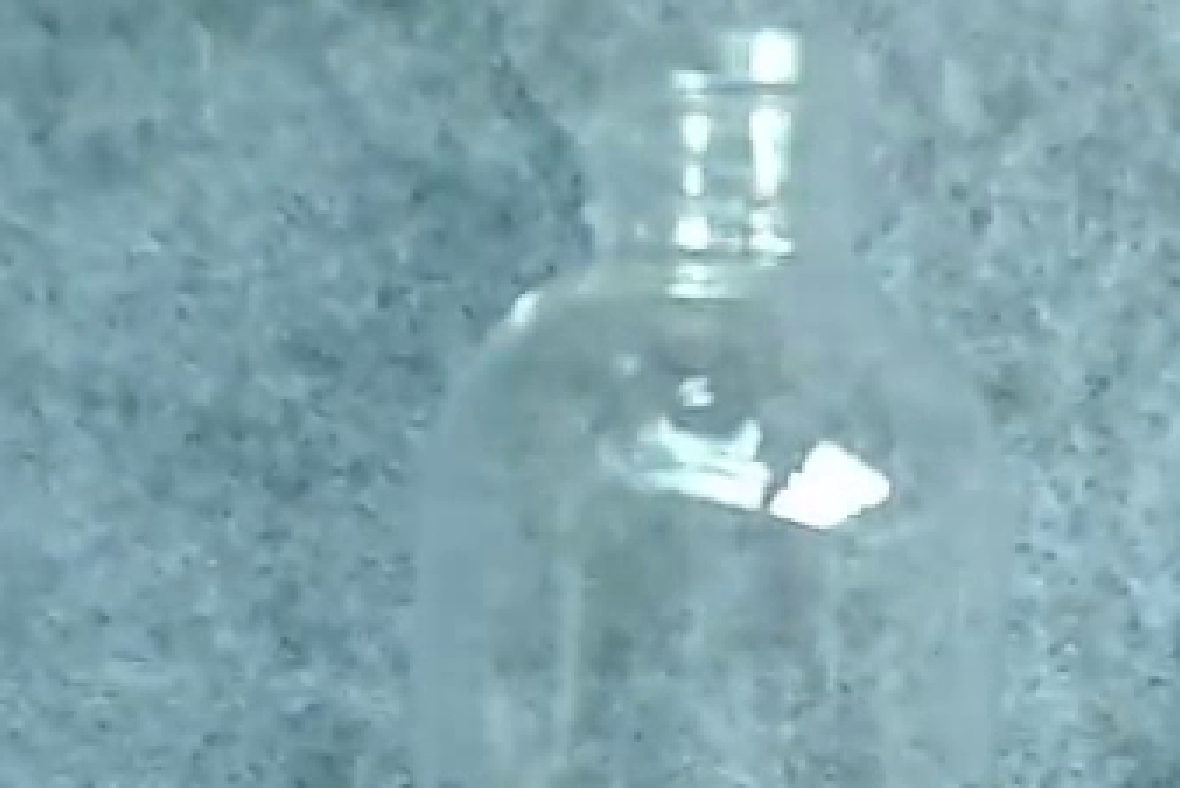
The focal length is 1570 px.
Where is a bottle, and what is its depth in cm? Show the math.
Pixel: (712, 492)
Opposite edges: (418, 706), (992, 709)
Apparent size = sqrt((992 - 418)^2 + (709 - 706)^2) = 574 px
Physical size ≈ 5.5 cm
Depth = focal length * physical size / apparent size = 1570 * 5.5 / 574 = 15.0 cm
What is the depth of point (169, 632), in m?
0.15
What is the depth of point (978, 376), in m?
0.15
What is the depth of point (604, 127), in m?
0.14
